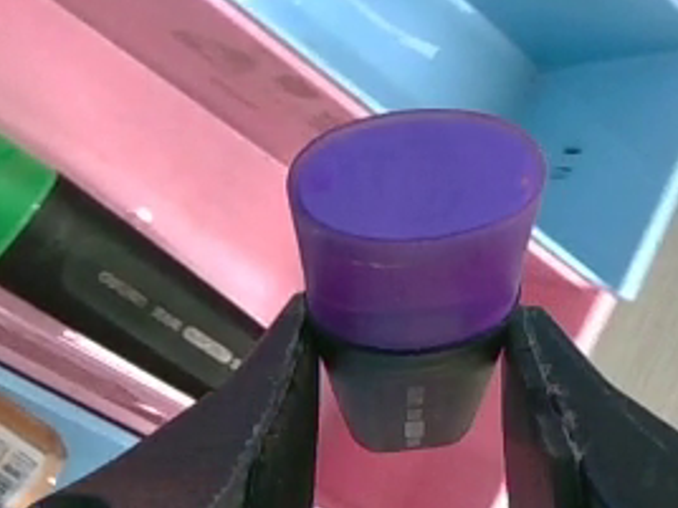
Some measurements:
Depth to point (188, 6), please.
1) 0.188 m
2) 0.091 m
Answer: 1) 0.188 m
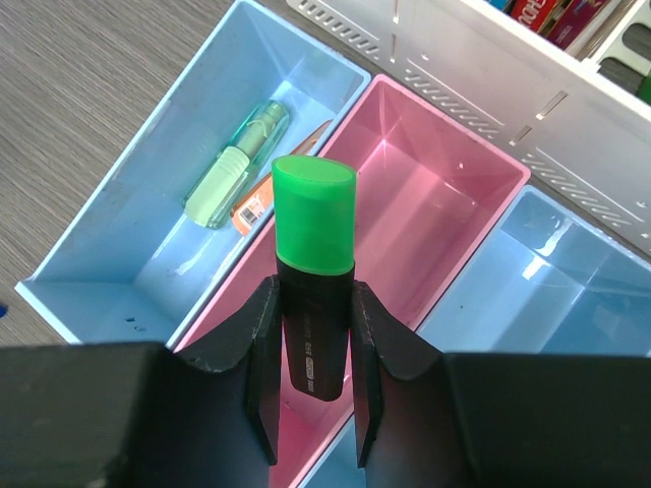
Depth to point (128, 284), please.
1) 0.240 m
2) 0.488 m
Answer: 1) 0.240 m
